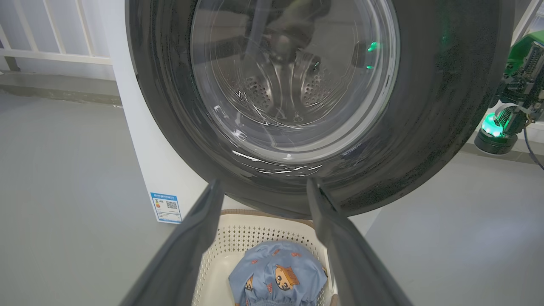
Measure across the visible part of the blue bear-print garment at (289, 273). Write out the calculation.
Real size ≈ 20.4 cm
Opposite edges: (230, 273), (325, 273)
Size in the image = 325 − 230 = 95 px
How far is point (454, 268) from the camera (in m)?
0.582
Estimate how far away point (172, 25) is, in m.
0.306
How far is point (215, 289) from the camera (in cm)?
47.5
